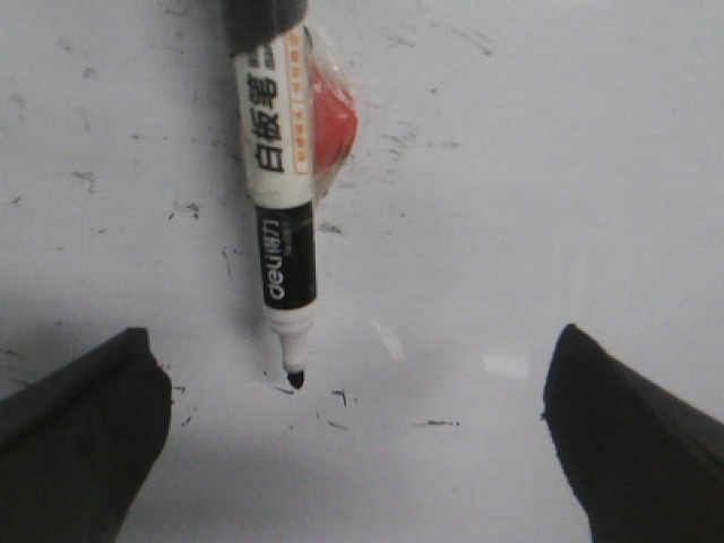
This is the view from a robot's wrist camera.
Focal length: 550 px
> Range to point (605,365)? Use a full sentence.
The distance between the lens and point (605,365) is 3.5 in.
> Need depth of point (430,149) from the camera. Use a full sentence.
From the lens, point (430,149) is about 5.9 in away.
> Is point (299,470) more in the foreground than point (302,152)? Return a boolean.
false
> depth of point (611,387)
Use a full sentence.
From the lens, point (611,387) is about 3.4 in away.
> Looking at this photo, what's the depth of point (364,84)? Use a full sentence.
From the viewpoint of this photo, point (364,84) is 5.5 in away.
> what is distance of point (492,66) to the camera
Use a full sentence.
Point (492,66) sits 5.5 in from the camera.
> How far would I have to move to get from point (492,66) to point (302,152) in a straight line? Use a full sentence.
The estimated distance from point (302,152) to point (492,66) is 2.2 in.
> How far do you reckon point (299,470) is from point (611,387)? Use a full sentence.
Between point (299,470) and point (611,387), the distance is 5.7 in.
